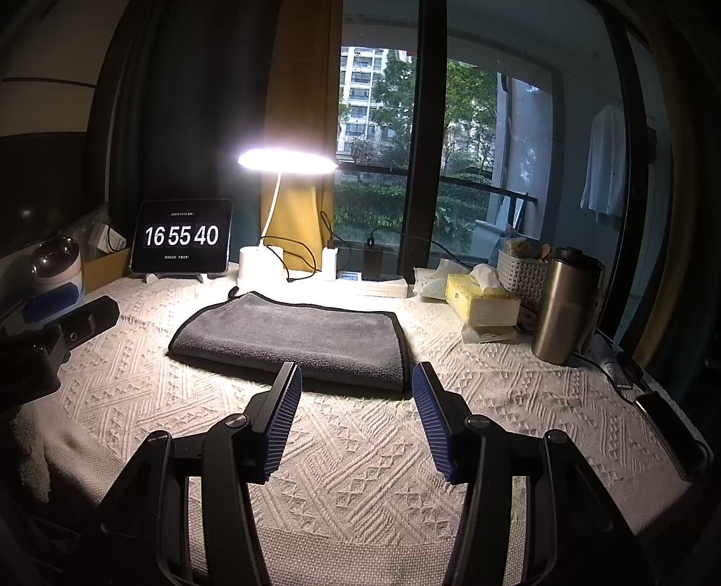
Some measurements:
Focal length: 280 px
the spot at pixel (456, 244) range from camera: 2.74 m
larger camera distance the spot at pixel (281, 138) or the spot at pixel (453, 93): the spot at pixel (453, 93)
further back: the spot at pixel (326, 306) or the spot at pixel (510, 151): the spot at pixel (510, 151)
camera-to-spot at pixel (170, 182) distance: 0.54 m
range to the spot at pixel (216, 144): 0.51 m
